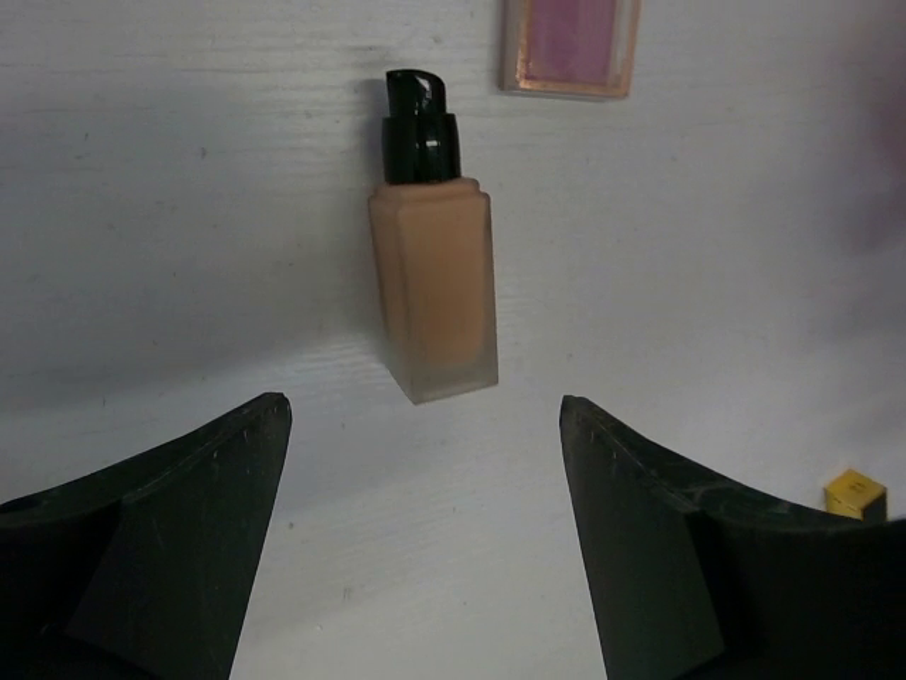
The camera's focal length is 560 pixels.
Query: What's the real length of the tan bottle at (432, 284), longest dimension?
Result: 9.9 cm
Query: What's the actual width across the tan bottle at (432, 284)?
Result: 3.7 cm
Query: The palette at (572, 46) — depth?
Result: 18.4 cm
